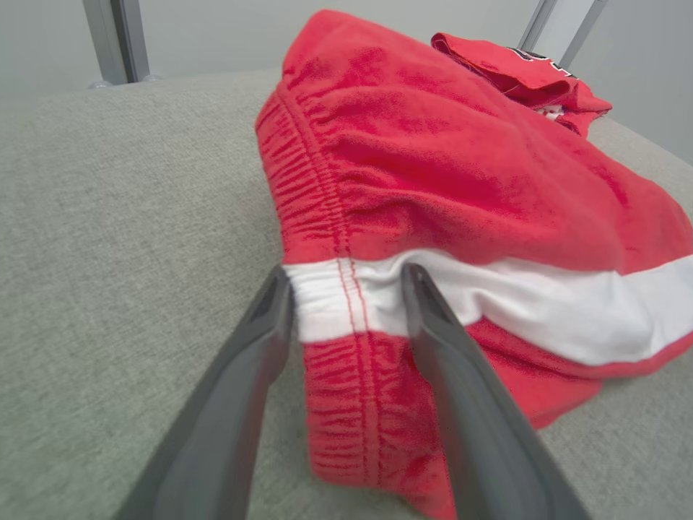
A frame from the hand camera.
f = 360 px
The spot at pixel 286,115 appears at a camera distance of 11 cm.
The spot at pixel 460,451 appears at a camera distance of 6 cm.
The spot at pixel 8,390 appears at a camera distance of 10 cm.
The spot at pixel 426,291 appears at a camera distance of 9 cm.
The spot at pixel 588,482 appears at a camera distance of 12 cm.
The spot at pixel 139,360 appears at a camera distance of 12 cm.
